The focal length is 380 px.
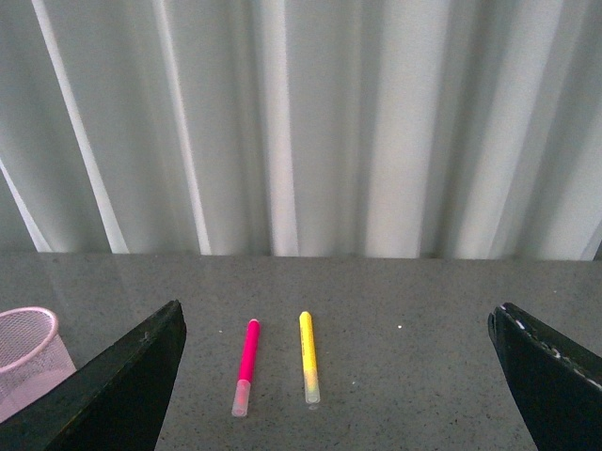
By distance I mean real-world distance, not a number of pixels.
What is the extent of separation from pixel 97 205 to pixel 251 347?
41.5 centimetres

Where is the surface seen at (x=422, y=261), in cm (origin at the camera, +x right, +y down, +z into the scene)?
(20.4, 5.3, 63.1)

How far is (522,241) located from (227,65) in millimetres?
585

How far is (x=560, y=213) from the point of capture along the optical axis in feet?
1.986

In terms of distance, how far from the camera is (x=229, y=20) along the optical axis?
0.505 m

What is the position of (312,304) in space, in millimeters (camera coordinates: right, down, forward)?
(16, 108, 540)

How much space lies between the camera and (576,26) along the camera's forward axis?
47.1 centimetres

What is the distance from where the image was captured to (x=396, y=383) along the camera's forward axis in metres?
0.418

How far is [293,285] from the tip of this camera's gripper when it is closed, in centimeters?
48.7

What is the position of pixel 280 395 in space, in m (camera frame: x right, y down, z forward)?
(-0.023, 0.181, 0.408)

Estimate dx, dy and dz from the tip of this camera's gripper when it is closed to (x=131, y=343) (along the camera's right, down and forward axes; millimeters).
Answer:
(-44, 2, -21)

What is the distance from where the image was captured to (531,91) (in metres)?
0.489

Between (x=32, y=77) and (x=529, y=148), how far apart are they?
0.746 metres

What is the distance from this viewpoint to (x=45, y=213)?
25.36 inches

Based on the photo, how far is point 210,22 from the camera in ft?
1.612

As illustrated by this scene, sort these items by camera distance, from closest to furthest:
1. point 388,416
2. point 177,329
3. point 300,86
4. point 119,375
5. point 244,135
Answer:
1. point 119,375
2. point 177,329
3. point 388,416
4. point 300,86
5. point 244,135

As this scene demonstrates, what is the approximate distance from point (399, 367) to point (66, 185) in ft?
2.024

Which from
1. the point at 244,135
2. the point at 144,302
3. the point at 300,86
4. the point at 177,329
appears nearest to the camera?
the point at 177,329

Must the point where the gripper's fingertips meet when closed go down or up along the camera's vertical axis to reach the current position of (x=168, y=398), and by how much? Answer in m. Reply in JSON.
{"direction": "down", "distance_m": 0.019}

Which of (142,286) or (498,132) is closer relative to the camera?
(498,132)

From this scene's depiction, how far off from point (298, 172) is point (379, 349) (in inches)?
10.80

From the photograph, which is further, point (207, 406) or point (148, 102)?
point (148, 102)

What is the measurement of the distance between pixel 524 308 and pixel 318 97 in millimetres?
416

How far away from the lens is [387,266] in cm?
62.1

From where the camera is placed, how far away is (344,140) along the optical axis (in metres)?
0.587

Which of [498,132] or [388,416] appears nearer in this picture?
[388,416]

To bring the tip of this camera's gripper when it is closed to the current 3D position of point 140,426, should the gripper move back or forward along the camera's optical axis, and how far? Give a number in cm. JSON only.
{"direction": "back", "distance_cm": 2.1}
